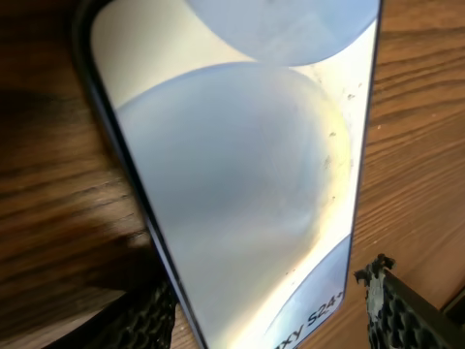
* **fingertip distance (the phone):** 0.06 m
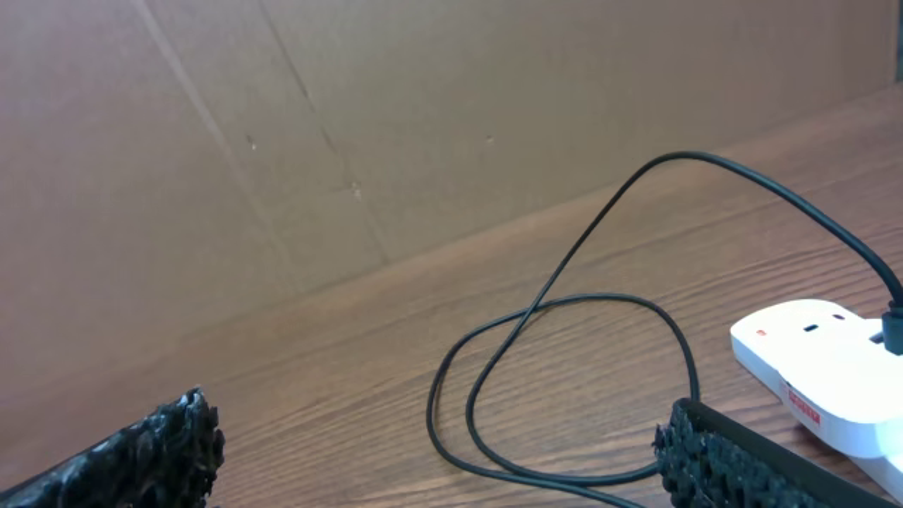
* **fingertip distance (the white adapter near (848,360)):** 0.22 m
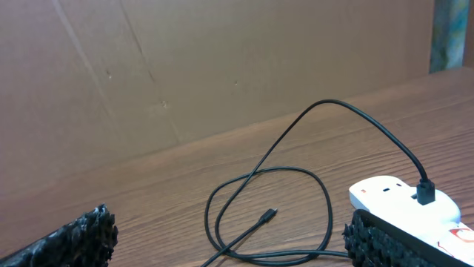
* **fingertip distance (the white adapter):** 0.26 m
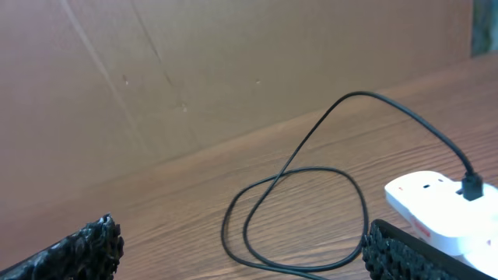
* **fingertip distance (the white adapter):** 0.21 m
